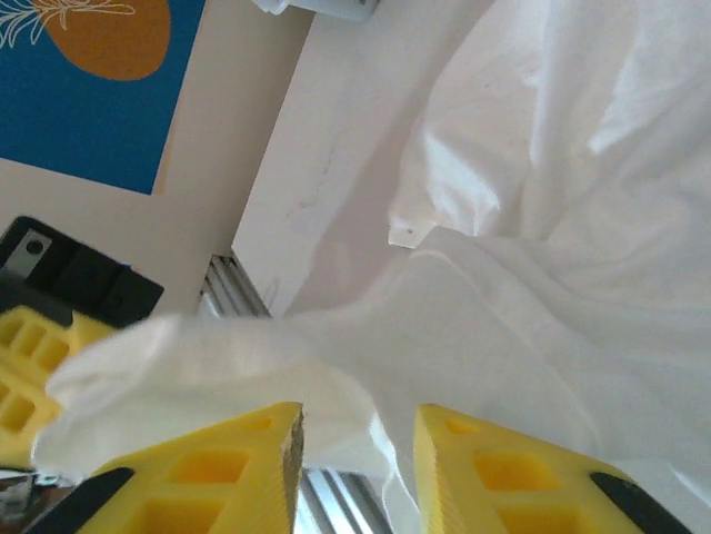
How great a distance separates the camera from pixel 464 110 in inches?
12.35

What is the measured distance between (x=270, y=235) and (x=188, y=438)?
53.8 cm

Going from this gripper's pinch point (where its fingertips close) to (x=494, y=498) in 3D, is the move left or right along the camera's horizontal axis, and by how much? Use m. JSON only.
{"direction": "right", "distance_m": 0.018}

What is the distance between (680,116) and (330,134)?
36.9cm

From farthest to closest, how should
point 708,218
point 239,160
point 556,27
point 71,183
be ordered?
1. point 239,160
2. point 71,183
3. point 556,27
4. point 708,218

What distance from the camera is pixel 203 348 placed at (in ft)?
0.405

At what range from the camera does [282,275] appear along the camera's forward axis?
0.547 meters

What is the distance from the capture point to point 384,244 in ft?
1.296

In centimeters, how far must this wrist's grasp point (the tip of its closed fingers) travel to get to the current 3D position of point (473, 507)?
4.0

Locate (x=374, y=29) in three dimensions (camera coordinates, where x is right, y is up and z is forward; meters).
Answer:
(0.024, 0.259, 0.474)

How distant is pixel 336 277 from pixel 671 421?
30.6 cm

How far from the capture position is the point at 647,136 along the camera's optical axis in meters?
0.222

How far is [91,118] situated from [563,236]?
62.2cm

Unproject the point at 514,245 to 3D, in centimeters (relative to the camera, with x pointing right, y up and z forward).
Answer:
(9.5, 1.3, 25.7)

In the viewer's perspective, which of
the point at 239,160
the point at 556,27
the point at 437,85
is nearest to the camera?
the point at 556,27

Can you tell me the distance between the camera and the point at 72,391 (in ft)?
0.421

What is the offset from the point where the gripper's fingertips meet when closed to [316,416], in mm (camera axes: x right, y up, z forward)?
(-13, -13, 43)

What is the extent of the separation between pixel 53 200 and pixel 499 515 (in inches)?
28.64

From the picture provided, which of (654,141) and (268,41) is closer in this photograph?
(654,141)

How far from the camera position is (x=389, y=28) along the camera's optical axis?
17.71 inches

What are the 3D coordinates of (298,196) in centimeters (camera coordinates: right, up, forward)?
(-6.9, 8.9, 55.1)

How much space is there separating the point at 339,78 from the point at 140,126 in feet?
1.033

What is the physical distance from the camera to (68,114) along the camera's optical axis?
58.3 cm

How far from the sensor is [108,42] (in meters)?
0.573

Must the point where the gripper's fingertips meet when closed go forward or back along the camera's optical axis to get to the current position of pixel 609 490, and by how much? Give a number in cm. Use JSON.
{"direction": "back", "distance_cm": 3.4}
